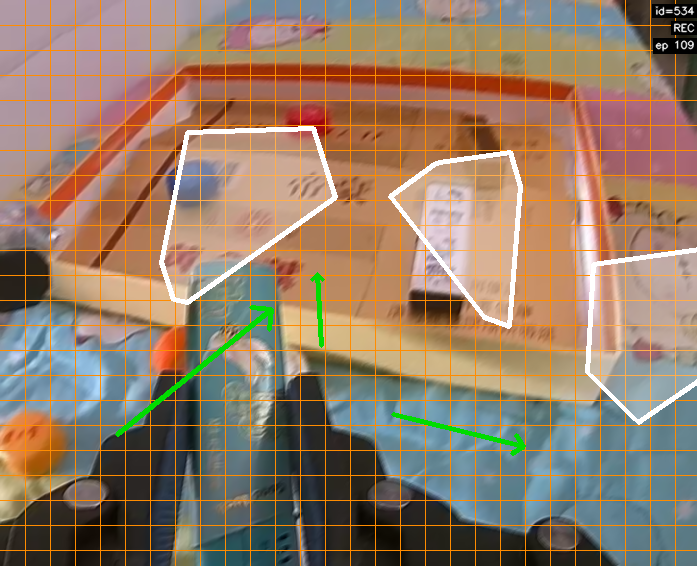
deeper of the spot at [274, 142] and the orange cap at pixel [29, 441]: the spot at [274, 142]
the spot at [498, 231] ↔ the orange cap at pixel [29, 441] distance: 24.9 centimetres
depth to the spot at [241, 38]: 53.8 centimetres
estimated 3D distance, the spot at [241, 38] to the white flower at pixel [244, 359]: 50.7 centimetres
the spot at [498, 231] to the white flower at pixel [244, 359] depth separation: 16.6 centimetres
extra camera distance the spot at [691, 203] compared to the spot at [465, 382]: 8.0 centimetres
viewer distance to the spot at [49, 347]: 24.5 centimetres
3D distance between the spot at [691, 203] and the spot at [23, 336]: 40.0 centimetres
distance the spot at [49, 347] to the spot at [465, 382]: 19.7 centimetres
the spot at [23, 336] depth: 25.1 centimetres
